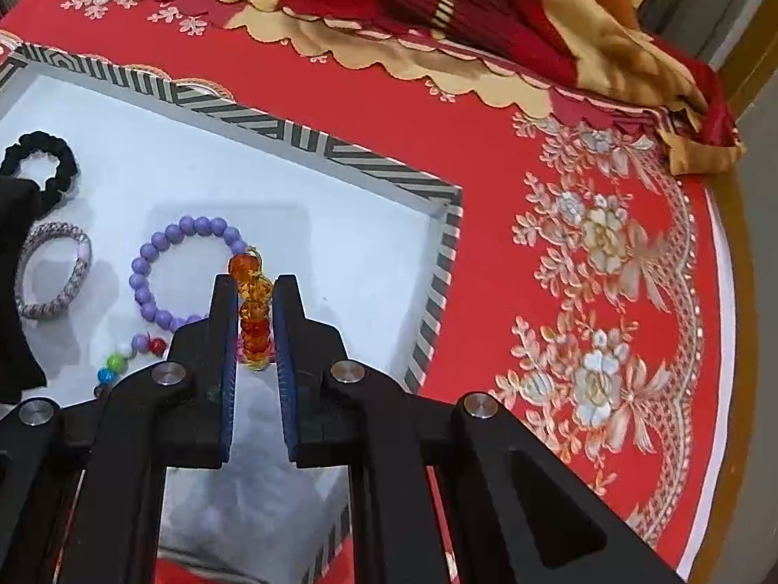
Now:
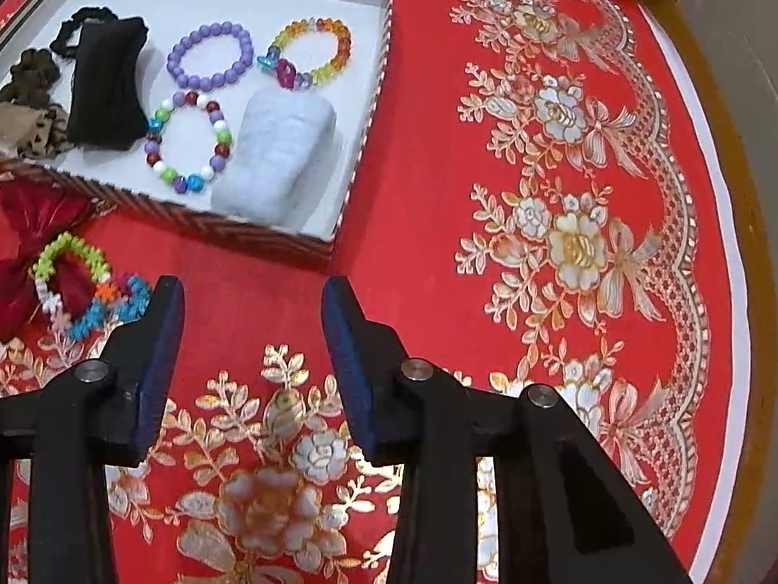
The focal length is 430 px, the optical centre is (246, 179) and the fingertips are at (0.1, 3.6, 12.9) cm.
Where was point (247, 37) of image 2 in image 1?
[245, 252]
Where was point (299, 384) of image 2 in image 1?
out of view
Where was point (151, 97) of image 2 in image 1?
[98, 335]
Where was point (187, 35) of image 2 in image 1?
[161, 230]
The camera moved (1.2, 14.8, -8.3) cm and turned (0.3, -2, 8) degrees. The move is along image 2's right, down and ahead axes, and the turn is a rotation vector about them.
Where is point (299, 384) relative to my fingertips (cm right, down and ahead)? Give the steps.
Match in image 1: out of view, so can't triangulate
Depth: about 19.8 cm
Right of the camera: about 2.7 cm
Down from the camera: about 10.3 cm
Offset = (right, down, depth) - fingertips = (2.7, 10.3, 19.8) - (0.1, 3.6, 12.9) = (2.6, 6.7, 6.9) cm
If I closed now, would that point be between the fingertips? no
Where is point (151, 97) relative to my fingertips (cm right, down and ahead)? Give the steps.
Match in image 1: (98, 335)
Lens distortion: large, but it mostly cancels out here
Without the rotation = (98, 335) rotated by (-0.3, 2, -8) degrees = (137, 354)
Shift in y = 354 - 97 = 257 px
Pixels from centre = 354 - 179 = 175 px
Depth = (focal length * move down - pixels from centre * move ahead) / shift = (430 * 14.8 - 175 * (-8.3)) / 257 = (6364 - (-1452.5)) / 257 = 7816.5 / 257 = 30.4 cm
Right of the camera: about -6.9 cm
Down from the camera: about -6.0 cm
Offset = (right, down, depth) - fingertips = (-6.9, -6.0, 30.4) - (0.1, 3.6, 12.9) = (-7.0, -9.6, 17.5) cm
If I closed now, would that point be between the fingertips? no
